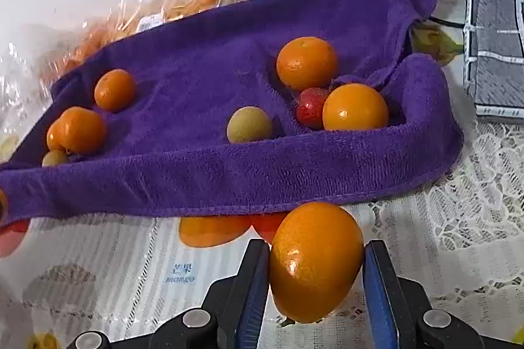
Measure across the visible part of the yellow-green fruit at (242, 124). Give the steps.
Actual size: about 2.5 cm
Opposite edges: (227, 127), (270, 121)
Apparent size = sqrt((270 - 227)^2 + (127 - 121)^2) = 43 px
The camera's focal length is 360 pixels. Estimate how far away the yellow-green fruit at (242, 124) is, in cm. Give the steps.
Distance from the camera = focal length * actual size / apparent size = 360 * 2.5 / 43 = 20.9 cm
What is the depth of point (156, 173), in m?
0.173
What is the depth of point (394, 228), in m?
0.154
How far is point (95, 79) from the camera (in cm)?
32.8
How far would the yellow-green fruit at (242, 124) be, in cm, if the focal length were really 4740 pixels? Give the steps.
Distance from the camera = focal length * actual size / apparent size = 4740 * 2.5 / 43 = 275.6 cm
